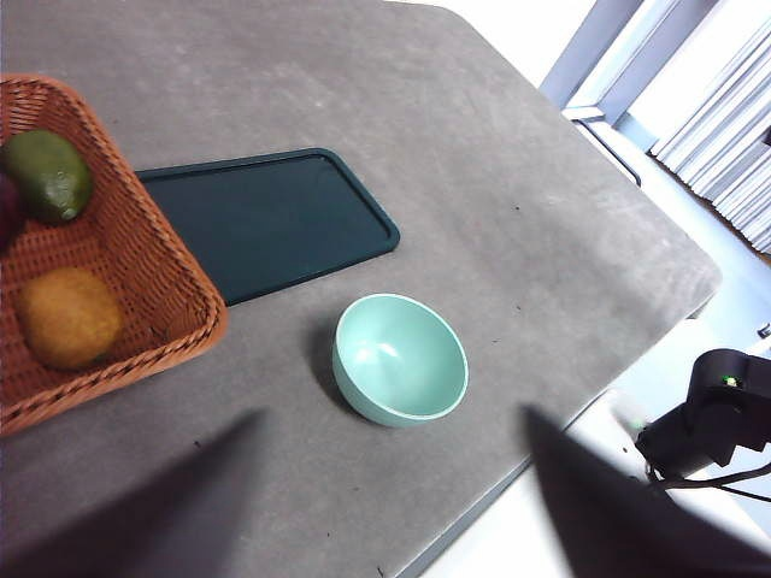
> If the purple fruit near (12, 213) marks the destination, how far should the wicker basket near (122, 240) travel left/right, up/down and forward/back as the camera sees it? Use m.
left 0.052 m, up 0.014 m, back 0.049 m
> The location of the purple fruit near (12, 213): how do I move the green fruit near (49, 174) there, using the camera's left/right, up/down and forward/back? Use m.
left 0.011 m, down 0.033 m, back 0.024 m
